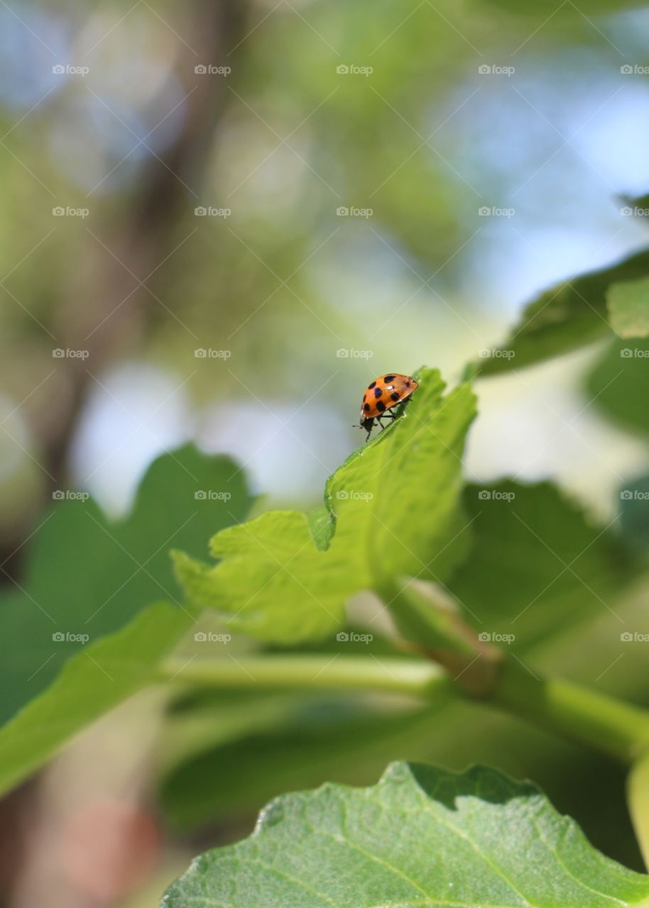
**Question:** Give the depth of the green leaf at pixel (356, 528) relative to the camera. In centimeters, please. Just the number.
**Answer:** 12.9

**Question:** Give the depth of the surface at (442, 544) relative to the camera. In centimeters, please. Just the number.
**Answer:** 14.3

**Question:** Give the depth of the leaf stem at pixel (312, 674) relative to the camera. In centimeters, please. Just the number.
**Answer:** 15.0

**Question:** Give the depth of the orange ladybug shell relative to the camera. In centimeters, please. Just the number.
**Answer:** 15.5

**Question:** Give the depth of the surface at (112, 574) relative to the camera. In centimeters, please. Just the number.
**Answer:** 16.4

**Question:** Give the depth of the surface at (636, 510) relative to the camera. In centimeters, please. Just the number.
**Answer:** 16.8

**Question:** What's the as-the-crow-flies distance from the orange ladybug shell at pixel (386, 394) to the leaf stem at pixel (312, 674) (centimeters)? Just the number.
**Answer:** 3.4

